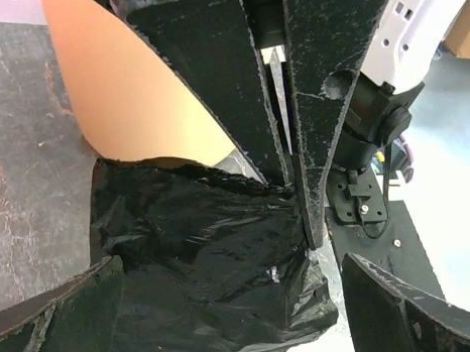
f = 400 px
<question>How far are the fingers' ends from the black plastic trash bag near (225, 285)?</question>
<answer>1.0 cm</answer>
